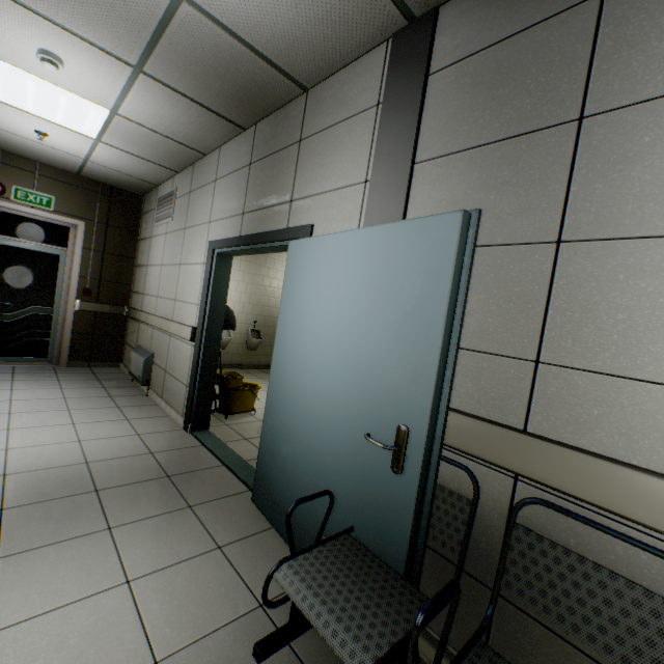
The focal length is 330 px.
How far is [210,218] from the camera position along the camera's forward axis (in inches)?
154

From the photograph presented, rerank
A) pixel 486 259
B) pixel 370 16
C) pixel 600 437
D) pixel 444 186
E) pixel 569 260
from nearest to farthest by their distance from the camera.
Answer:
pixel 600 437, pixel 569 260, pixel 486 259, pixel 444 186, pixel 370 16

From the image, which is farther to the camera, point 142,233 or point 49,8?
point 142,233

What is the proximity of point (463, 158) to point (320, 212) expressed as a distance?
1.08 metres

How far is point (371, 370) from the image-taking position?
67.5 inches

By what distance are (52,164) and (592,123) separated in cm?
703

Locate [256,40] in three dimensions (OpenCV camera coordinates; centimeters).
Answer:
(-51, -196, 224)

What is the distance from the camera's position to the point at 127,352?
6.18 meters

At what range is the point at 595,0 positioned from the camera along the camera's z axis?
1310 mm

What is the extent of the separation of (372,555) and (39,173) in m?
7.09

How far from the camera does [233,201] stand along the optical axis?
3480 millimetres

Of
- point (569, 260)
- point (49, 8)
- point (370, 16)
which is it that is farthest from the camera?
point (49, 8)

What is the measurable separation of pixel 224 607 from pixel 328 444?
3.06 feet

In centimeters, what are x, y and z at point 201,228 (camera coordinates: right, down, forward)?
(-159, -126, 406)

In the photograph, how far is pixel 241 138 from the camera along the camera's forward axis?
349 cm

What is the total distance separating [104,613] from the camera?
154cm

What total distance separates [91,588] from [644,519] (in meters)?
2.38

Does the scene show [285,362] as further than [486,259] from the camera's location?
Yes

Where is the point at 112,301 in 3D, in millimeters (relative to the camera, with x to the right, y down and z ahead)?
(-4082, -569, 6176)

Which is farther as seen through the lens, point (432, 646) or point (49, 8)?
point (49, 8)

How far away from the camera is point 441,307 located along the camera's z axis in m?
1.43

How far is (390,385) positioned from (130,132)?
168 inches

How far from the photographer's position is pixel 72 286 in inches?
226
